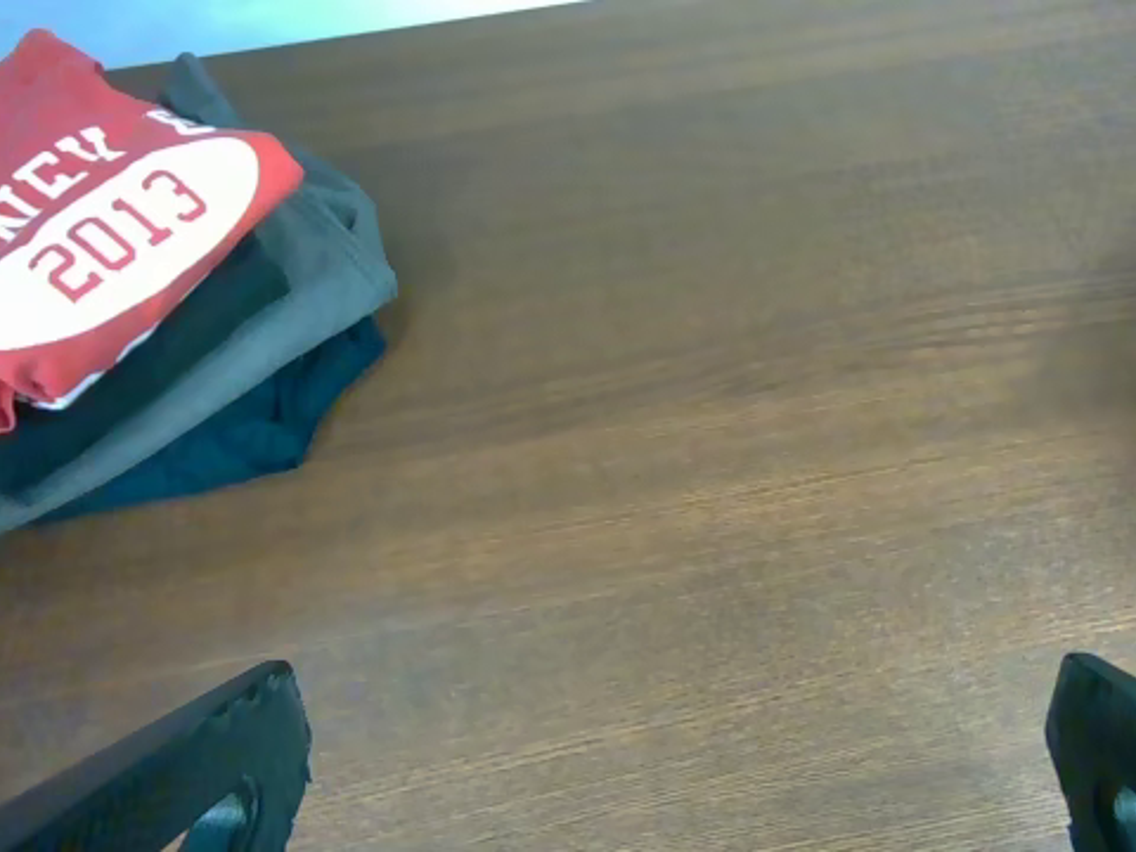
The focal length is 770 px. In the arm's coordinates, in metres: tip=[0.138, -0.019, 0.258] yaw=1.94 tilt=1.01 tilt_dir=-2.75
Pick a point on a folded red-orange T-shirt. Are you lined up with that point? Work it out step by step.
Folded red-orange T-shirt: pixel (88, 226)
Going straight down, the gripper lands at: (700, 838)
Offset right in the image ≈ -0.271 m
Offset up in the image ≈ 0.233 m
Image right, in the arm's axes = (cos(yaw), sin(yaw)) = (cos(1.94), sin(1.94)) = (-0.361, 0.933)
Image up, in the arm's axes = (-sin(yaw), cos(yaw)) = (-0.933, -0.361)
Move = offset right * image right + offset up * image up = -0.271 * (-0.361, 0.933) + 0.233 * (-0.933, -0.361) = (-0.120, -0.337) m
Target = tip + move = (0.138, -0.019) + (-0.120, -0.337) = (0.018, -0.356) m
Length of the move = sqrt((-0.120)^2 + (-0.337)^2) = 0.358 m
Lined up (within 0.02 m)? 0.358 >= 0.02, so no
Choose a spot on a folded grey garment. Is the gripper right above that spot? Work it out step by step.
Folded grey garment: pixel (313, 270)
Going straight down, the gripper lands at: (700, 838)
Offset right in the image ≈ -0.209 m
Offset up in the image ≈ 0.270 m
Image right, in the arm's axes = (cos(yaw), sin(yaw)) = (cos(1.94), sin(1.94)) = (-0.361, 0.933)
Image up, in the arm's axes = (-sin(yaw), cos(yaw)) = (-0.933, -0.361)
Move = offset right * image right + offset up * image up = -0.209 * (-0.361, 0.933) + 0.270 * (-0.933, -0.361) = (-0.176, -0.292) m
Target = tip + move = (0.138, -0.019) + (-0.176, -0.292) = (-0.038, -0.311) m
Length of the move = sqrt((-0.176)^2 + (-0.292)^2) = 0.341 m
Lined up (within 0.02 m)? 0.341 >= 0.02, so no
